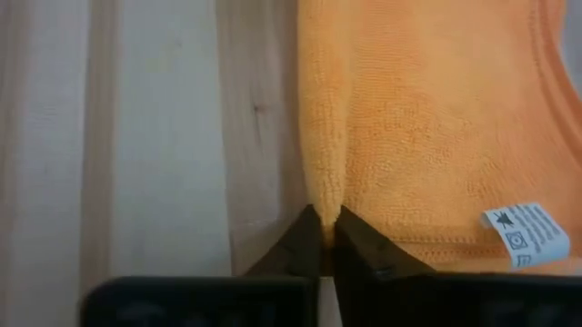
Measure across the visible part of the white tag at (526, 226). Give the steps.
Real size ≈ 2.4 cm
Edge pixels: (521, 203), (535, 264)
Size in the image = √((535 - 521)² + (264 - 203)²) = 63 px
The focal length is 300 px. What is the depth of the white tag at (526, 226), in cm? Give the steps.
Depth = focal length × real size / size in the image = 300 × 2.4 / 63 = 11.4 cm
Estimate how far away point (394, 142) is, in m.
0.114
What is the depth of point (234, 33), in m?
0.105
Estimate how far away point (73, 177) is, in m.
0.083
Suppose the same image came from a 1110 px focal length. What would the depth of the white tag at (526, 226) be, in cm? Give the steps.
Depth = focal length × real size / size in the image = 1110 × 2.4 / 63 = 42.3 cm
